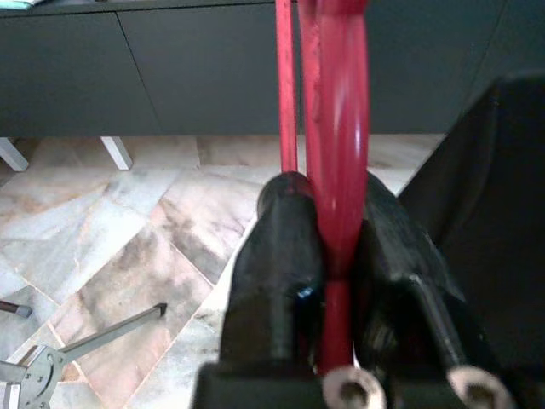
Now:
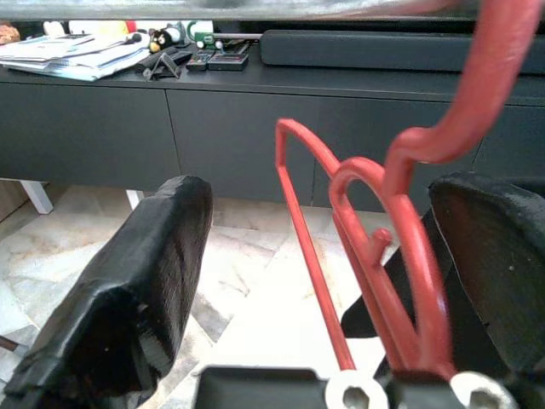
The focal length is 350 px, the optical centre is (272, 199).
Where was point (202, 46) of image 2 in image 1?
out of view
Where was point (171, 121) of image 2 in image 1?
[131, 52]
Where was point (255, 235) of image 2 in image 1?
[246, 171]
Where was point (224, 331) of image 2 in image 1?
[223, 272]
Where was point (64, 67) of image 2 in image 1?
out of view
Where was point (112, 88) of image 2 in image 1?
[53, 16]
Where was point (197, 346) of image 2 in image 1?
[197, 289]
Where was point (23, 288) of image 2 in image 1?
[13, 250]
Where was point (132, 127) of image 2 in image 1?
[88, 63]
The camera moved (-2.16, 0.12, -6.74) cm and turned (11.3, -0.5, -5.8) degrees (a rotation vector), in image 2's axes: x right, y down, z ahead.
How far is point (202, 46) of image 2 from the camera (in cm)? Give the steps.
Match in image 1: out of view, so can't triangulate
Depth: about 113.3 cm
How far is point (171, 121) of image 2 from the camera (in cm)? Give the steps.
Match in image 1: (131, 52)
Lens distortion: small
Corrected for the turn = (131, 52) rotated by (-11.3, 0.5, 5.8) degrees = (154, 116)
Shift in x = 154 - 171 = -17 px
Pixels from centre = 154 - 272 = -118 px
Depth = (focal length * move right - pixels from centre * move ahead) / shift = (350 * (-2.16) - (-118) * (-6.74)) / (-17) = (-756 - 795.32) / (-17) = -1551.32 / (-17) = 91.3 cm
